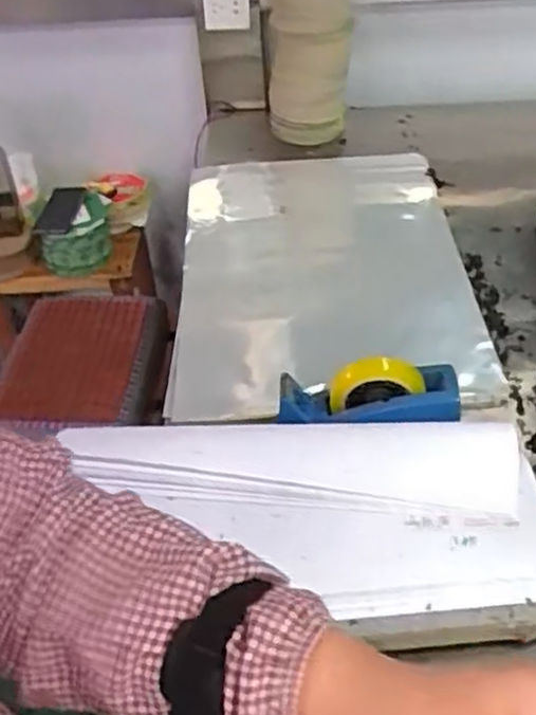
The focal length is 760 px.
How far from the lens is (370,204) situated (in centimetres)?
134.5

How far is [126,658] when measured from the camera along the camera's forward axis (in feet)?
1.15

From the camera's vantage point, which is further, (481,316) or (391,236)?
(391,236)

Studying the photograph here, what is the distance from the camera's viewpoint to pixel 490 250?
46.04 inches

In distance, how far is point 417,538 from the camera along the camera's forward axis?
0.74 meters

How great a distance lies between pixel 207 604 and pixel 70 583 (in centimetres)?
6.8

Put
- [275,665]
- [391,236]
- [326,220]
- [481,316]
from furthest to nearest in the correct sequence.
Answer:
[326,220]
[391,236]
[481,316]
[275,665]

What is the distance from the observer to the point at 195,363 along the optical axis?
1040 millimetres

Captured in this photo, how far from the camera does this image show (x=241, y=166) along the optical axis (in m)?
1.42

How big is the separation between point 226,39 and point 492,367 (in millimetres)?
885

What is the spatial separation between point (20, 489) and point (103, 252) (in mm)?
1216

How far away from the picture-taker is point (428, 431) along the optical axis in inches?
31.53

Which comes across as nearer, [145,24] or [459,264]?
[459,264]

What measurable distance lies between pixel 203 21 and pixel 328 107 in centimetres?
29.7

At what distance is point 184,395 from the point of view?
3.395 ft

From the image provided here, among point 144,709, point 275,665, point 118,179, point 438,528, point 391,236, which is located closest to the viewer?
point 275,665

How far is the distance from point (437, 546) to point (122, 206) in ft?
3.58

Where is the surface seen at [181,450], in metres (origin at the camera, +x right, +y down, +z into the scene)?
(-0.090, 0.096, 0.804)

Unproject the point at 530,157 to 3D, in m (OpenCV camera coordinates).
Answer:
(0.503, -0.384, 1.419)

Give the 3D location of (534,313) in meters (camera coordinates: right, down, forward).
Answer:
(0.375, -0.062, 1.058)

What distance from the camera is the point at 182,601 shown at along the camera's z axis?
0.35 metres

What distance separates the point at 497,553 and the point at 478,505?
48 mm

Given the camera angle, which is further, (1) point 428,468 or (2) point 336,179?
(2) point 336,179
